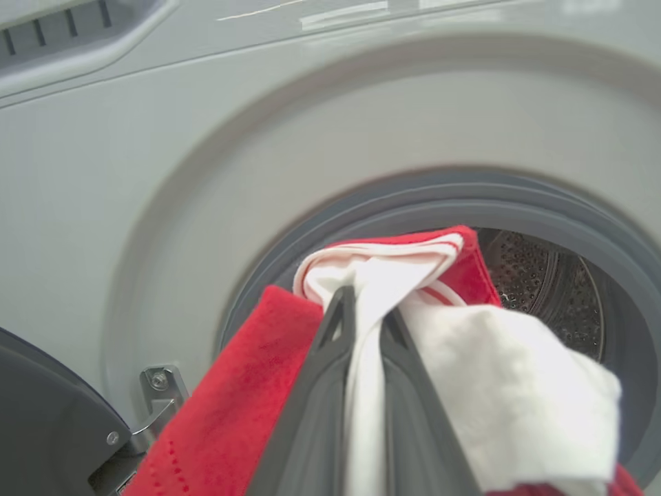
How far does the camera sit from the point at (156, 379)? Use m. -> 0.245
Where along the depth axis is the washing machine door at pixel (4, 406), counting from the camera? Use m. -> 0.154
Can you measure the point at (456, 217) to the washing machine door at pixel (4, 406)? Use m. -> 0.235
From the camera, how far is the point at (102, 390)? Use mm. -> 247
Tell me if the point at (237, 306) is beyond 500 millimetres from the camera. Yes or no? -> No
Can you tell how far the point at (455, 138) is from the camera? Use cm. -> 16.8
